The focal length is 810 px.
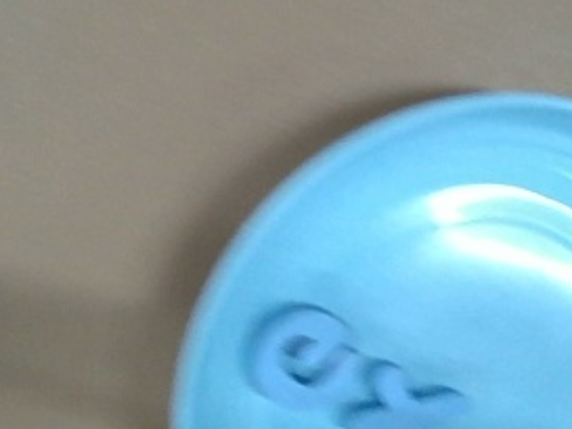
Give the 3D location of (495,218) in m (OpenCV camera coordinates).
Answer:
(0.068, 0.001, 0.259)

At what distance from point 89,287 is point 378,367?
93 millimetres

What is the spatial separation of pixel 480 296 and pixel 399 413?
0.046 metres

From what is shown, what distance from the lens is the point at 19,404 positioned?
25.2cm

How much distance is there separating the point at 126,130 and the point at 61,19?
0.036 metres

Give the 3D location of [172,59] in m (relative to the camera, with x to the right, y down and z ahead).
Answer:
(-0.033, -0.046, 0.244)

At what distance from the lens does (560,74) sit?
0.260 meters

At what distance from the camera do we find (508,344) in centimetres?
26.7

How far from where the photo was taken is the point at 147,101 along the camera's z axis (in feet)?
0.803

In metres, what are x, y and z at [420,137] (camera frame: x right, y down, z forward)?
(0.040, -0.023, 0.236)

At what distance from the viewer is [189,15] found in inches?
9.57

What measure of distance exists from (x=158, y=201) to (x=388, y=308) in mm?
80

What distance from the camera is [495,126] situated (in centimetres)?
24.1

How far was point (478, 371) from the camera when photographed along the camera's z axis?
0.267m

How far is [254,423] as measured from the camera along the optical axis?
254 millimetres

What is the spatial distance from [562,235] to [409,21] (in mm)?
86

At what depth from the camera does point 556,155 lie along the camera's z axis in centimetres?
25.2
